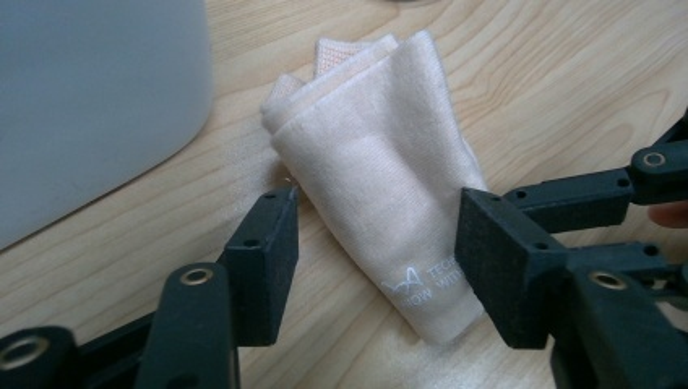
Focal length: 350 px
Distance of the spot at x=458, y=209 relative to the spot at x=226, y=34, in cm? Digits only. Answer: 12.7
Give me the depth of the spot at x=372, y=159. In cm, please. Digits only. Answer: 9.1
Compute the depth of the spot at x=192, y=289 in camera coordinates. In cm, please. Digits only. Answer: 6.2
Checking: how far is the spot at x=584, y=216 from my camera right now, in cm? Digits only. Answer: 11.2
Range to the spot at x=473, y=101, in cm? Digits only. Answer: 16.7
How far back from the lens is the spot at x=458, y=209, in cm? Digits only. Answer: 9.4
